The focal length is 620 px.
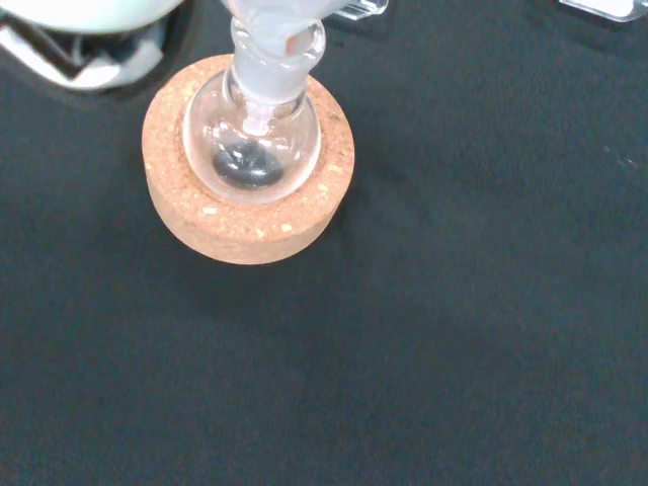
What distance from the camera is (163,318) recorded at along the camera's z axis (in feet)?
0.751

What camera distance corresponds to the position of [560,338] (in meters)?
0.260

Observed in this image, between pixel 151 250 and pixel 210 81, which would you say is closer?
pixel 210 81

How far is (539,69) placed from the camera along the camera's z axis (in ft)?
1.010

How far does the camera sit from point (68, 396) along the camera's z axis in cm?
21.4

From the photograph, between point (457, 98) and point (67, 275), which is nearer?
point (67, 275)

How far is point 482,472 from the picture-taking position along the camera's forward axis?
23.4 centimetres

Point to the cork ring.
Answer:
(243, 222)

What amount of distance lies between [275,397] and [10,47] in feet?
0.579

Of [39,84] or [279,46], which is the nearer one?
[279,46]

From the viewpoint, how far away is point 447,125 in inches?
11.23

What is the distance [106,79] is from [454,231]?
159mm

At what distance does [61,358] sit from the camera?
0.217 m

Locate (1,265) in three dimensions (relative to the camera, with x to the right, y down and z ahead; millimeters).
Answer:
(-116, 8, 224)

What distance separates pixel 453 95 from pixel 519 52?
0.048m

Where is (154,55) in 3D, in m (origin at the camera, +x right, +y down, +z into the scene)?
(-0.073, -0.081, 0.265)

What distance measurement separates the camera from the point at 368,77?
0.285 meters

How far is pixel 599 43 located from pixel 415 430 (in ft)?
0.731
